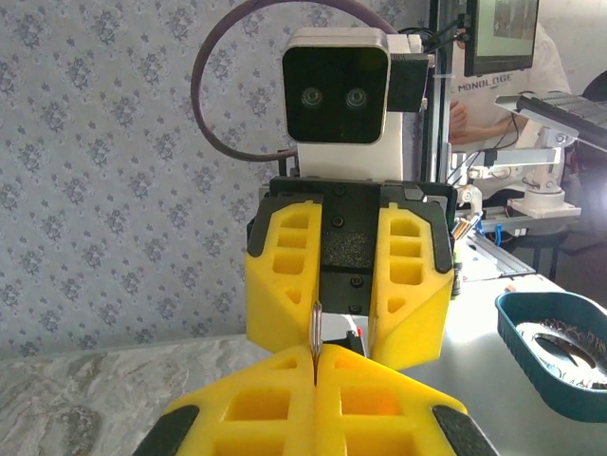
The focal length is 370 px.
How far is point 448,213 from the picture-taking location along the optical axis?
0.178 m

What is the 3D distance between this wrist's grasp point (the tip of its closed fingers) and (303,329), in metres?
0.016

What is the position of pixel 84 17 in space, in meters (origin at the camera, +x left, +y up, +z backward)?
(0.354, 0.334, -0.583)

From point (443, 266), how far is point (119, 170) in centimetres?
67.5

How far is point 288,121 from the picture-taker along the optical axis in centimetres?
16.5

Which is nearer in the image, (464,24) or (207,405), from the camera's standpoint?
(207,405)

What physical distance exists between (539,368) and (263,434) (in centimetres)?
57.9

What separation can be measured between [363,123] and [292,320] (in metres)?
0.093

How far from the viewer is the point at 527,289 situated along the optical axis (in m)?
0.794

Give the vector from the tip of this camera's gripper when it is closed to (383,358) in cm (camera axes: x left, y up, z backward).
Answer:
(-2.1, -0.3, -1.5)

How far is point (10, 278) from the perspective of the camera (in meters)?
0.709

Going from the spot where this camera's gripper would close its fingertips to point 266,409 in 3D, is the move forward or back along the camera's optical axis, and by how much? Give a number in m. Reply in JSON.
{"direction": "back", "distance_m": 0.021}

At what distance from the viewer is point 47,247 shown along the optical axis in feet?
2.289

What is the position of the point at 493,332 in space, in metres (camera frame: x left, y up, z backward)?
(-0.339, -0.190, -0.674)

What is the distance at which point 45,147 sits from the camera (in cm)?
64.0

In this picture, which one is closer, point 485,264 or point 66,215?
point 66,215

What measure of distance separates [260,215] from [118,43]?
0.611 metres

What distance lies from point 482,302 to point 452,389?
0.271 metres

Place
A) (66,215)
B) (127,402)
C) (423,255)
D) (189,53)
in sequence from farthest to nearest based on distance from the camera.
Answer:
(66,215), (189,53), (127,402), (423,255)

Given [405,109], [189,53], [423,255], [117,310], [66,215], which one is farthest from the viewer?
[117,310]

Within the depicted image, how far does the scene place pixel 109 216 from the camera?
2.268 ft

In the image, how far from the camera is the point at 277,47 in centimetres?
62.5

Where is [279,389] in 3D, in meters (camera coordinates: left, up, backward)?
(0.005, -0.031, -0.070)

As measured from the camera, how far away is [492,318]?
2.343 feet

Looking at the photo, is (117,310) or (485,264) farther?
(485,264)

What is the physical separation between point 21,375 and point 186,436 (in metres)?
0.788

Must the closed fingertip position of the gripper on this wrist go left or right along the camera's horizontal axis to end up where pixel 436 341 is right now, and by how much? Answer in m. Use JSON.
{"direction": "right", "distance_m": 0.042}
